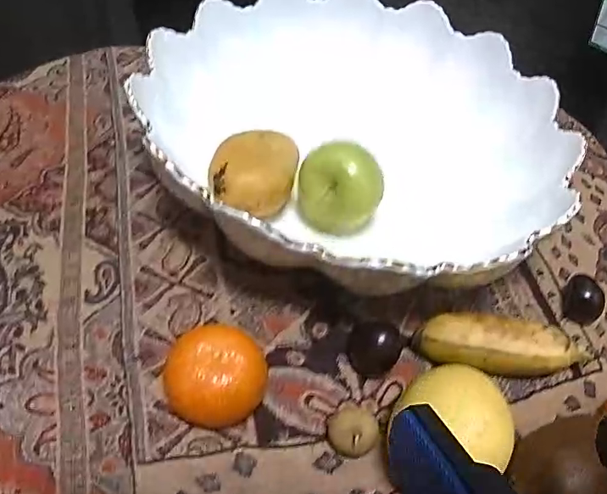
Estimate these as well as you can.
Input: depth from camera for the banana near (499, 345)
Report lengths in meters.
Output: Approximately 0.246 m.
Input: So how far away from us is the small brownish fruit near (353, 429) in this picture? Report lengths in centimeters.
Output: Its depth is about 21.5 cm.
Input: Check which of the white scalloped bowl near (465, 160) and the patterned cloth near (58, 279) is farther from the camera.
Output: The white scalloped bowl is farther.
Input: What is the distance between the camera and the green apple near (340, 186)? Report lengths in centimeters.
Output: It's 27.3 cm away.
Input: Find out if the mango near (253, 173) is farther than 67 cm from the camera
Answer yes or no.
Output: No.
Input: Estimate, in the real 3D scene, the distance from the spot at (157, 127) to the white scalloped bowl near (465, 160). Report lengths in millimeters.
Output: That's roughly 211 mm.
